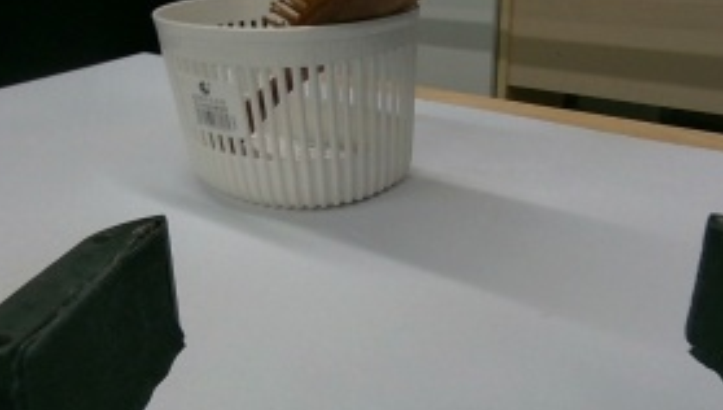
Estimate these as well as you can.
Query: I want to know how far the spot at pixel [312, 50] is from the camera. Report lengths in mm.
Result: Its depth is about 271 millimetres.
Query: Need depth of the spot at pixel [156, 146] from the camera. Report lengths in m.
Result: Roughly 0.424 metres.
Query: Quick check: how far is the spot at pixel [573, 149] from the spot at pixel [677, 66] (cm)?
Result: Somewhere around 110.5 centimetres.
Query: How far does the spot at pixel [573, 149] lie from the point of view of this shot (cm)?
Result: Around 37.8 centimetres.
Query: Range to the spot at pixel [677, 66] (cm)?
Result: Roughly 126.9 centimetres from the viewpoint.
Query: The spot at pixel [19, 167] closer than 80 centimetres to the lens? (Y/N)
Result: Y
